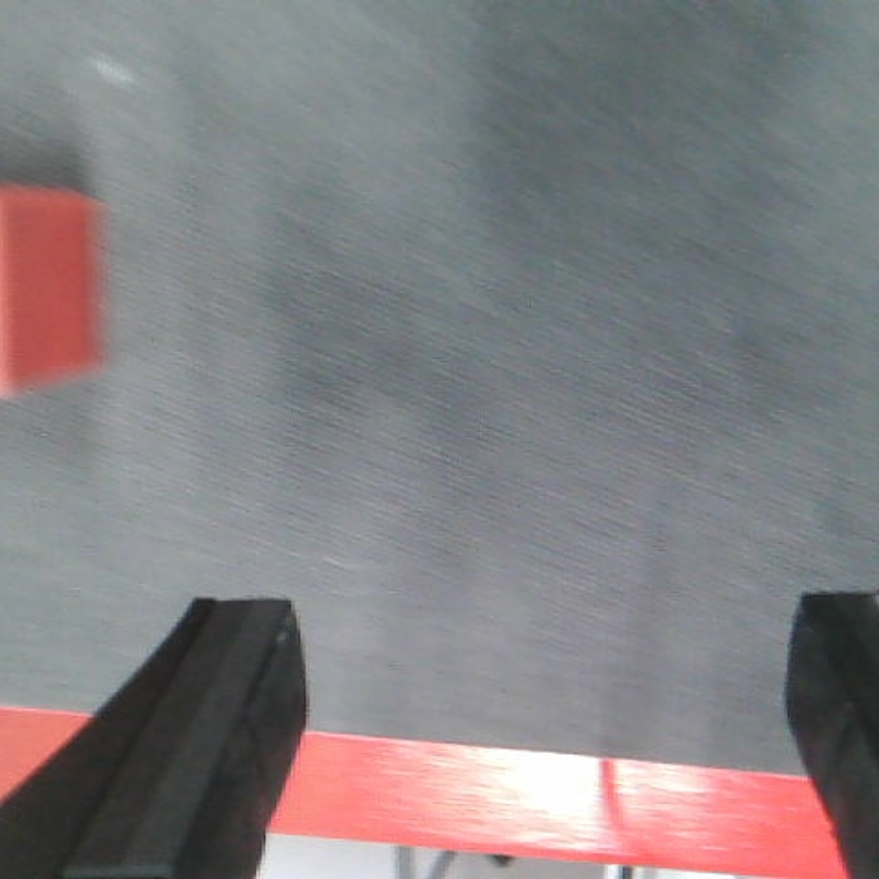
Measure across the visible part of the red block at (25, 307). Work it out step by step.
Real span ≈ 3.6 cm
Opposite edges: (25, 187), (25, 389)
Apparent span = 389 − 187 = 202 px
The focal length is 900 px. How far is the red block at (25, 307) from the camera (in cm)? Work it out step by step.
Distance = focal length × real span / apparent span = 900 × 3.6 / 202 = 16.0 cm
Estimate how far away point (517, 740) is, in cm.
19.9
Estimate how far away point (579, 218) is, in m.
0.173
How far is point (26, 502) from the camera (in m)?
0.197
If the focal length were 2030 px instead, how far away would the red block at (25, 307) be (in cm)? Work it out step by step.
Distance = focal length × real span / apparent span = 2030 × 3.6 / 202 = 36.2 cm
